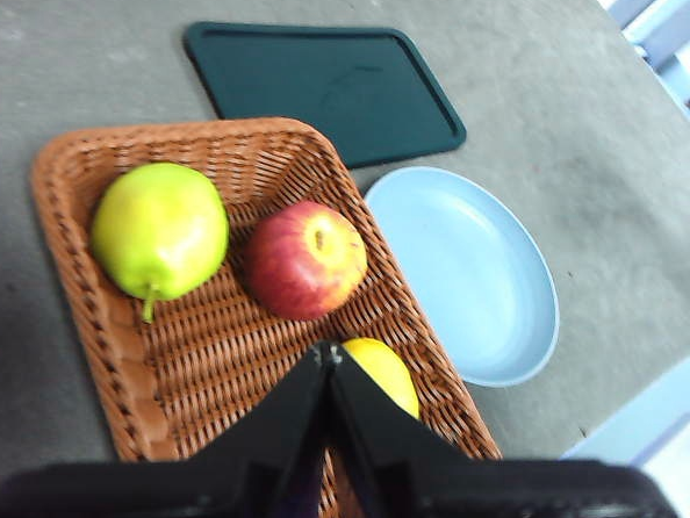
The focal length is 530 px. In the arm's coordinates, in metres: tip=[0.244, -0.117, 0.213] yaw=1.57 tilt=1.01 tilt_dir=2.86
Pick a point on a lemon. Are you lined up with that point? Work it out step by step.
Lemon: at (373, 355)
Spot straight below the gripper: (175, 496)
Error right in the image ≈ 0.087 m
Error up in the image ≈ 0.066 m
Image right, in the arm's axes = (cos(yaw), sin(yaw)) = (cos(1.57), sin(1.57)) = (0.001, 1.000)
Image up, in the arm's axes = (-sin(yaw), cos(yaw)) = (-1.000, 0.001)
Move = error right × image right + error up × image up = 0.087 × (0.001, 1.000) + 0.066 × (-1.000, 0.001) = (-0.066, 0.087) m
Goal = tip + move = (0.244, -0.117) + (-0.066, 0.087) = (0.178, -0.030) m
Distance to move = √((-0.066)² + 0.087²) = 0.109 m
Lined up (within 0.02 m)? 0.109 ≥ 0.02, so no
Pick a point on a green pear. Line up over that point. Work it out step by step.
Green pear: at (159, 229)
Spot straight below the gripper: (175, 496)
Error right in the image ≈ -0.041 m
Error up in the image ≈ 0.110 m
Image right, in the arm's axes = (cos(yaw), sin(yaw)) = (cos(1.57), sin(1.57)) = (0.001, 1.000)
Image up, in the arm's axes = (-sin(yaw), cos(yaw)) = (-1.000, 0.001)
Move = error right × image right + error up × image up = -0.041 × (0.001, 1.000) + 0.110 × (-1.000, 0.001) = (-0.110, -0.041) m
Goal = tip + move = (0.244, -0.117) + (-0.110, -0.041) = (0.134, -0.158) m
Distance to move = √((-0.110)² + (-0.041)²) = 0.117 m
Already lined up (within 0.02 m)? 0.117 ≥ 0.02, so no
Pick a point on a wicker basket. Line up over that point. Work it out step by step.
Wicker basket: at (177, 379)
Spot straight below the gripper: (175, 496)
Error right in the image ≈ -0.011 m
Error up in the image ≈ 0.059 m
Image right, in the arm's axes = (cos(yaw), sin(yaw)) = (cos(1.57), sin(1.57)) = (0.001, 1.000)
Image up, in the arm's axes = (-sin(yaw), cos(yaw)) = (-1.000, 0.001)
Move = error right × image right + error up × image up = -0.011 × (0.001, 1.000) + 0.059 × (-1.000, 0.001) = (-0.059, -0.011) m
Goal = tip + move = (0.244, -0.117) + (-0.059, -0.011) = (0.185, -0.128) m
Distance to move = √((-0.059)² + (-0.011)²) = 0.060 m
Already lined up (within 0.02 m)? 0.060 ≥ 0.02, so no
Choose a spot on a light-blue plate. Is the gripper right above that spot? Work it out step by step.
Light-blue plate: at (474, 268)
Spot straight below the gripper: (175, 496)
Error right in the image ≈ 0.237 m
Error up in the image ≈ 0.203 m
Image right, in the arm's axes = (cos(yaw), sin(yaw)) = (cos(1.57), sin(1.57)) = (0.001, 1.000)
Image up, in the arm's axes = (-sin(yaw), cos(yaw)) = (-1.000, 0.001)
Move = error right × image right + error up × image up = 0.237 × (0.001, 1.000) + 0.203 × (-1.000, 0.001) = (-0.203, 0.237) m
Goal = tip + move = (0.244, -0.117) + (-0.203, 0.237) = (0.041, 0.120) m
Distance to move = √((-0.203)² + 0.237²) = 0.312 m
Lined up (within 0.02 m)? 0.312 ≥ 0.02, so no
